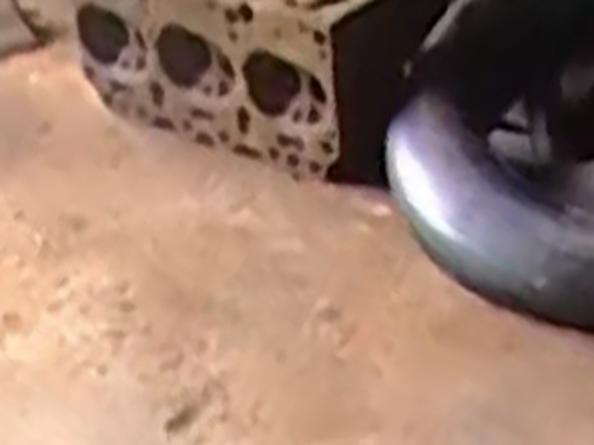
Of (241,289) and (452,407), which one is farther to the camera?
(241,289)

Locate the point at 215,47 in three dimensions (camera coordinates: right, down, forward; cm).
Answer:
(-8.0, -17.2, 147.1)

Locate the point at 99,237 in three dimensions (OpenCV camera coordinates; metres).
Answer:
(-0.183, 0.014, 1.380)

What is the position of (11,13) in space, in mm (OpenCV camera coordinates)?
(-357, -261, 1873)

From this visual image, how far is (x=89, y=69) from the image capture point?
1.65 meters

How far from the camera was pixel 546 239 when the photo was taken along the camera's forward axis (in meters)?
1.19

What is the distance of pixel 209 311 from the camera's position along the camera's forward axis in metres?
1.28

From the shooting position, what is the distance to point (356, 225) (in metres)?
1.35

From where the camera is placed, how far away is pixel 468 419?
1087mm

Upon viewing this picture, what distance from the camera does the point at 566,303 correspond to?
1.16 m

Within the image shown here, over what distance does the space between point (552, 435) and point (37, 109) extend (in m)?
0.80

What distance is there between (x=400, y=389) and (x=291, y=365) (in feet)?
0.33

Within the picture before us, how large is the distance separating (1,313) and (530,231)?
46.2cm

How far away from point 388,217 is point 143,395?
0.28 meters

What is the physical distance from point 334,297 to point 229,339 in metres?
0.09

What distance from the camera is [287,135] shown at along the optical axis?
1427 millimetres

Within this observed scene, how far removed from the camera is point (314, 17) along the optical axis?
1361mm

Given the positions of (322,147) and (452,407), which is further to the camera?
(322,147)

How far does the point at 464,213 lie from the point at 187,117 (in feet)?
1.30

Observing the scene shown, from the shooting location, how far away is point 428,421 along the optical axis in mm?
1095
